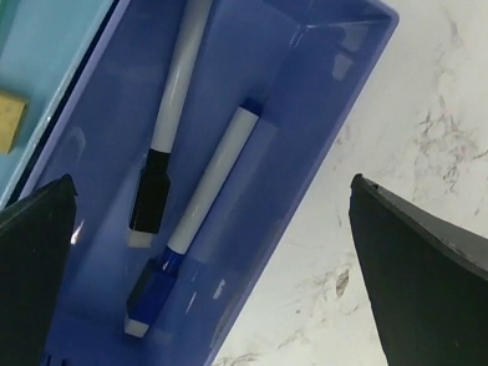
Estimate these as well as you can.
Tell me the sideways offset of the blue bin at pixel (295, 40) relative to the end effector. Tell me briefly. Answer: Probably 36mm to the right.
